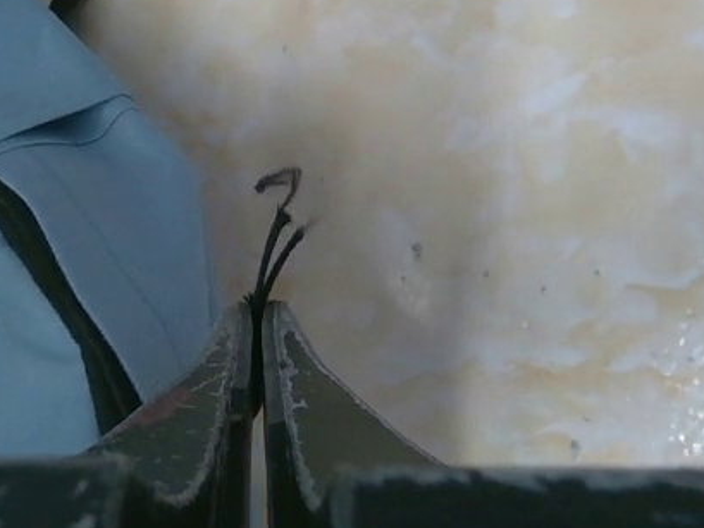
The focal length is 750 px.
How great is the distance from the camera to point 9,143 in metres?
0.224

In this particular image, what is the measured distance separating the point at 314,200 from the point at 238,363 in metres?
0.179

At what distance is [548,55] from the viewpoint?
0.261 metres

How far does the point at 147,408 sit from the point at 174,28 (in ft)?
0.795

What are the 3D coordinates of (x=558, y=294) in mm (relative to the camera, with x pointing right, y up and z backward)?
(69, -10, -261)

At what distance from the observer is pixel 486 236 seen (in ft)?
0.874

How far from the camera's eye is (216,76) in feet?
0.961

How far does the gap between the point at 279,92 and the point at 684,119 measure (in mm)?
142

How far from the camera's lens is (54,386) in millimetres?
207

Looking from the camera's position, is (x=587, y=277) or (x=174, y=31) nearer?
(x=587, y=277)

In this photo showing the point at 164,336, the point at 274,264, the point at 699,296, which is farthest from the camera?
the point at 274,264

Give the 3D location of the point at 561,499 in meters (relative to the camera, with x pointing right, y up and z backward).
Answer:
(0.009, -0.010, -0.035)

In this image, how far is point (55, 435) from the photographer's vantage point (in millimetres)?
208

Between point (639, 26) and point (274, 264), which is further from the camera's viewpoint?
point (274, 264)

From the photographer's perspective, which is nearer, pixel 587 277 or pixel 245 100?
pixel 587 277

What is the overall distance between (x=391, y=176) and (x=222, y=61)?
84mm

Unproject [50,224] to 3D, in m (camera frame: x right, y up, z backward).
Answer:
(-0.089, 0.012, -0.212)

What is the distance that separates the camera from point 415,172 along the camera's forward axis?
273 millimetres

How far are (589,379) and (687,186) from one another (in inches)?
2.78

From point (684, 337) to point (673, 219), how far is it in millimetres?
38

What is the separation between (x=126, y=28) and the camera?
303 mm

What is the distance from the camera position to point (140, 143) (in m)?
0.239

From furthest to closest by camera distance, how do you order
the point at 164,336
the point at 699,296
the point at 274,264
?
1. the point at 274,264
2. the point at 699,296
3. the point at 164,336
